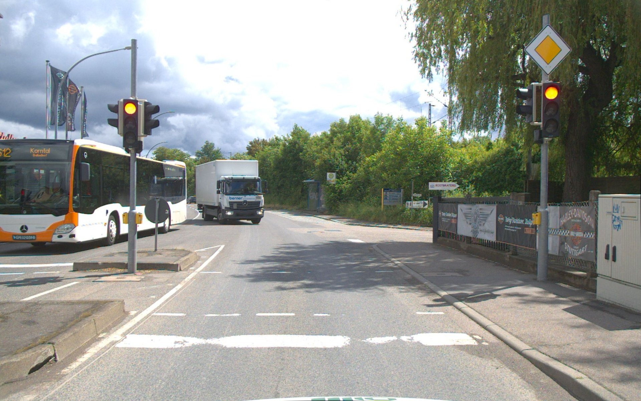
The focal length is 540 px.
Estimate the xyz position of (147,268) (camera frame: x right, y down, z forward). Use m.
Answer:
(-3.48, 1.32, 10.51)

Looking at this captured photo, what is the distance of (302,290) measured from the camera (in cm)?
883

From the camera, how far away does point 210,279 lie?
972 cm

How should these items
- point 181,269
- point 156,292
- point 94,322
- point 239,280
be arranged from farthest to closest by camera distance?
1. point 181,269
2. point 239,280
3. point 156,292
4. point 94,322

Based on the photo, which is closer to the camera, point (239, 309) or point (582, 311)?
point (582, 311)

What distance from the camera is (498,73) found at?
17380 mm

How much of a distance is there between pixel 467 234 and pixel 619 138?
1162cm

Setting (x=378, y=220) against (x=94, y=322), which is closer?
(x=94, y=322)

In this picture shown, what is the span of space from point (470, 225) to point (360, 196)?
29008 millimetres

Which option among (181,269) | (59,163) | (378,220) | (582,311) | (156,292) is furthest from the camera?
(378,220)

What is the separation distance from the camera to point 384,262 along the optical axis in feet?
40.0

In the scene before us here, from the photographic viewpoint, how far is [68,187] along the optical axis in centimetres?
1558

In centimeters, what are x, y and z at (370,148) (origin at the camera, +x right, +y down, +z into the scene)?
(334, -346, 4052)

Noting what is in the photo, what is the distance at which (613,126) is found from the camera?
66.5 feet

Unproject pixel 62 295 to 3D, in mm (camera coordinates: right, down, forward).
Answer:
(-3973, 1417, 8132)

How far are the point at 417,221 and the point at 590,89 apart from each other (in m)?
15.4

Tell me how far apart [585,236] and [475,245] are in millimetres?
5130

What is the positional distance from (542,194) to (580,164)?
1968 millimetres

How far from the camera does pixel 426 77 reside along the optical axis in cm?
1895

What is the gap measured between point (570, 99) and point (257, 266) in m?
12.6

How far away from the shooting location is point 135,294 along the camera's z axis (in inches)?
324

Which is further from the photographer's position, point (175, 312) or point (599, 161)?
point (599, 161)

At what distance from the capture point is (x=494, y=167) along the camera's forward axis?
119 feet
